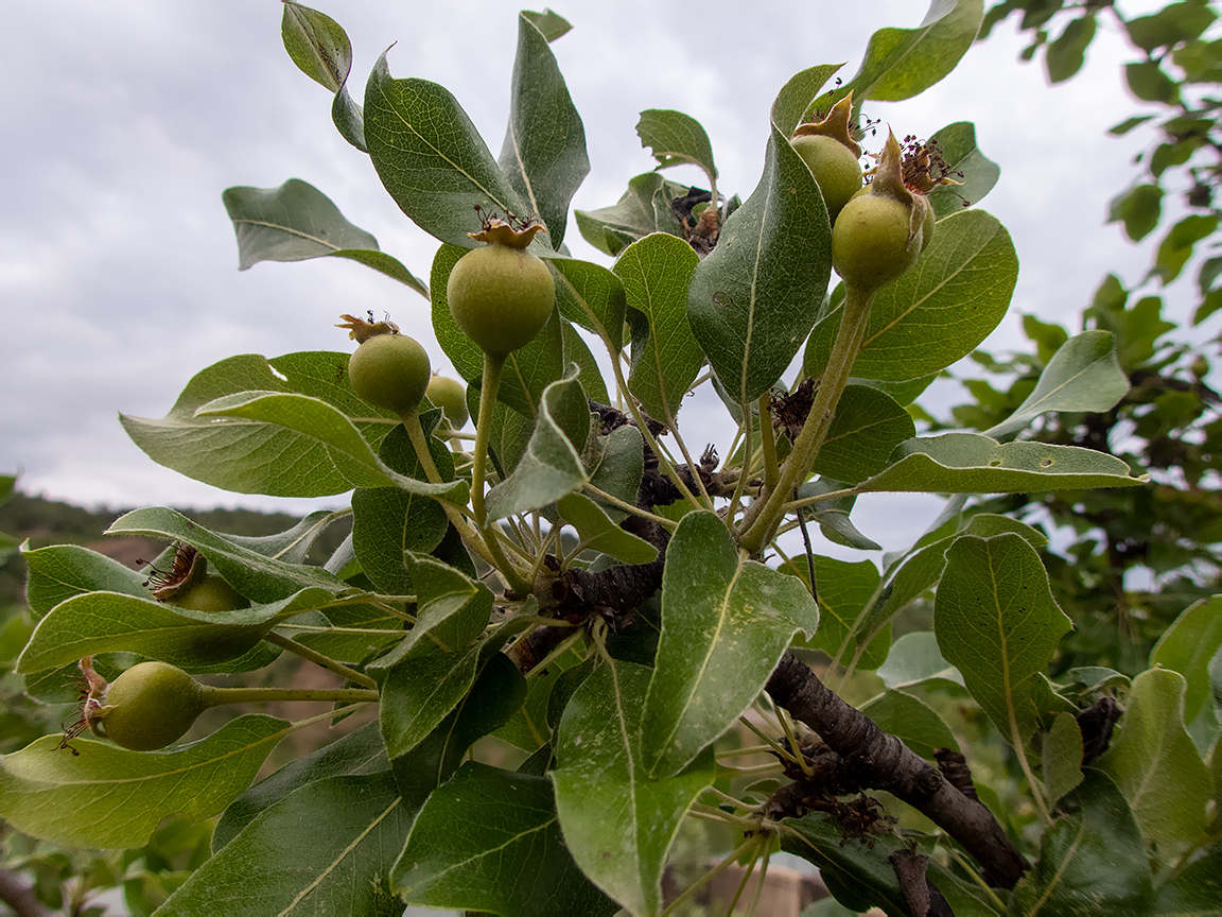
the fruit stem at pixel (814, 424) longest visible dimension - 6.3 cm
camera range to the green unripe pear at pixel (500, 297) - 16.9 cm
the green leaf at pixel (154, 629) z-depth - 16.1 cm
